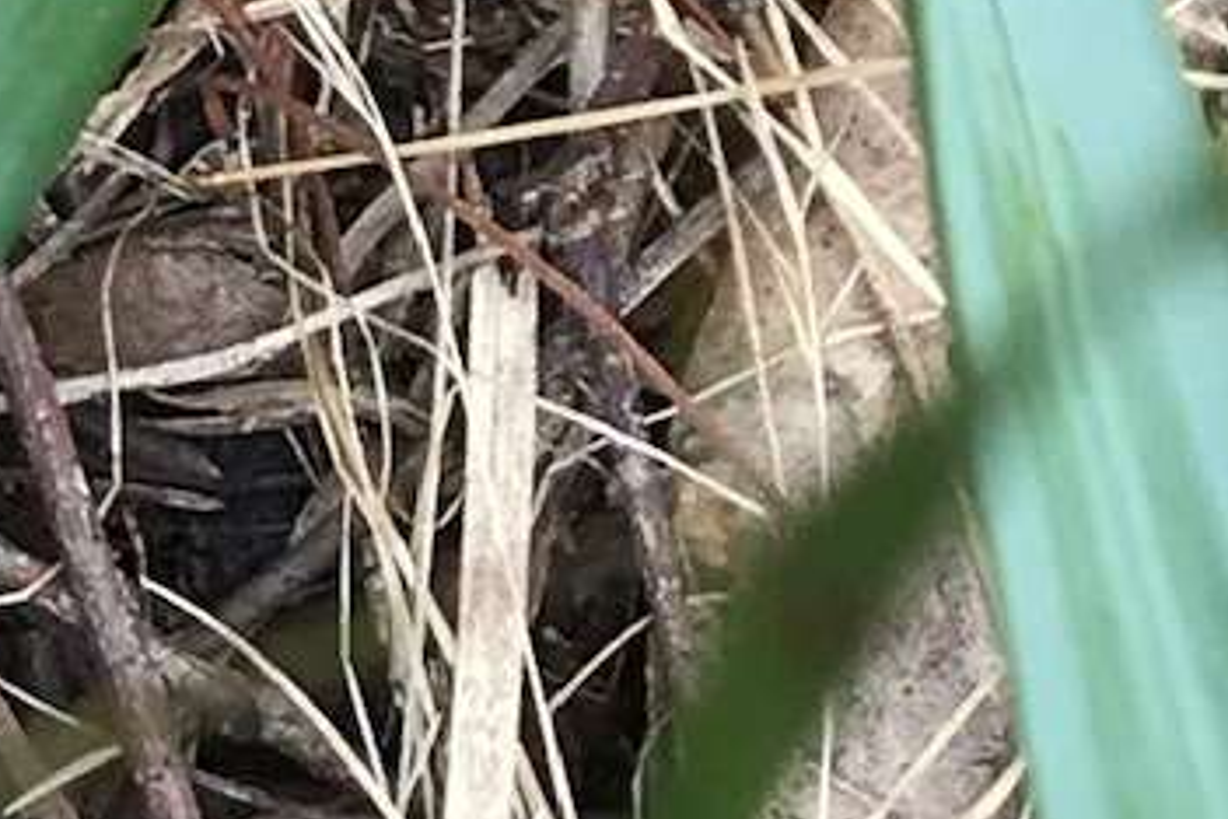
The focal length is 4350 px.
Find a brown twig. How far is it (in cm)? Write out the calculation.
Pixel: (607, 376)
Edge pixels: (614, 47), (669, 705)
Size in the image = sqrt((669 - 614)^2 + (705 - 47)^2) = 660 px
True size ≈ 6.1 cm
Distance = focal length * true size / size in the image = 4350 * 6.1 / 660 = 40.2 cm
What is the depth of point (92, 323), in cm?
40.0
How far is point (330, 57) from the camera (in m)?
0.401
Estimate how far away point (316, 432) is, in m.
0.399
